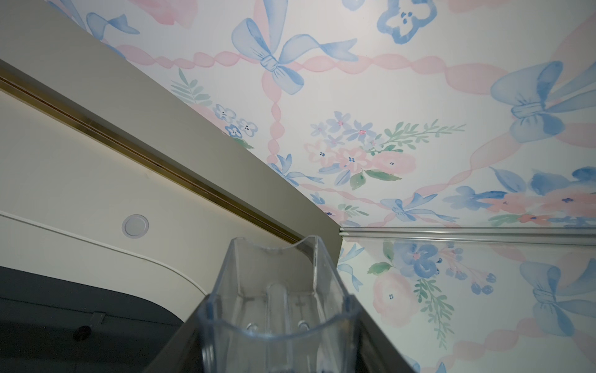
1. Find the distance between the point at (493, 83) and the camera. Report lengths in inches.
11.4 inches
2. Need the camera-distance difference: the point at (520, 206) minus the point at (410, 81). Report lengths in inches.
5.3 inches
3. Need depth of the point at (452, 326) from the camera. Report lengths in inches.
21.6 inches
